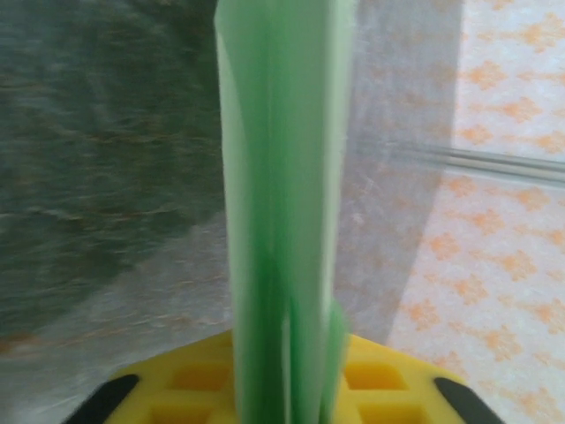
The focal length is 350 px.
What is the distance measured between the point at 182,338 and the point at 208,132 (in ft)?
0.250

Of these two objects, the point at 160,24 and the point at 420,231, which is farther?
the point at 420,231

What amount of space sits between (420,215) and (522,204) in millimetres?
278

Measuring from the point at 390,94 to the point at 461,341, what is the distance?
483 mm

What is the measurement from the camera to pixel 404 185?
1.279ft

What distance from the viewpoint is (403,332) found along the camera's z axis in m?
0.610

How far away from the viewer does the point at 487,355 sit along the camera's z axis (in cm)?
55.2

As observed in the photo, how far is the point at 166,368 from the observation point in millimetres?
67

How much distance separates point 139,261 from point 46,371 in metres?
0.035

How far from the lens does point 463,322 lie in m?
0.587

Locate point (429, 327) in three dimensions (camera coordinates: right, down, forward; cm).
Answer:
(25.1, 20.7, 60.1)

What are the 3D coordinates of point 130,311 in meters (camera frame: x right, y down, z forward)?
(-0.048, 0.031, 0.105)

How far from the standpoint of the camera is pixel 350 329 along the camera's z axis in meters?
0.332

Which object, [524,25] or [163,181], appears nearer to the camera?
[163,181]

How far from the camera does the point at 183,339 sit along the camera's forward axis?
129 mm

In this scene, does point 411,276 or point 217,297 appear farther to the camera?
point 411,276

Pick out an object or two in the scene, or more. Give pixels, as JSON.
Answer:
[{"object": "paper plane", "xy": [282, 177]}]

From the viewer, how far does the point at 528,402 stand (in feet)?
1.667
